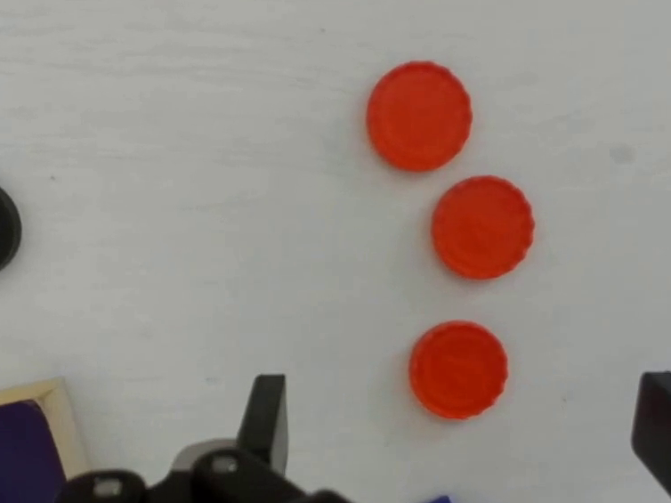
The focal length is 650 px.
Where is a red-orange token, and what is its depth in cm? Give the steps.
Pixel: (420, 117)
Edges: (419, 61), (419, 171)
Apparent size = 171 - 61 = 110 px
Physical size ≈ 3.2 cm
Depth = focal length × physical size / apparent size = 650 × 3.2 / 110 = 18.9 cm
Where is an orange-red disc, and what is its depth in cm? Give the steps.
Pixel: (483, 225)
Edges: (445, 264), (519, 190)
Apparent size = √((519 - 445)² + (264 - 190)²) = 105 px
Physical size ≈ 3.2 cm
Depth = focal length × physical size / apparent size = 650 × 3.2 / 105 = 19.8 cm
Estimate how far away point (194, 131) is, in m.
0.19
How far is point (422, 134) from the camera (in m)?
0.20
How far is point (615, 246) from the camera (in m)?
0.21
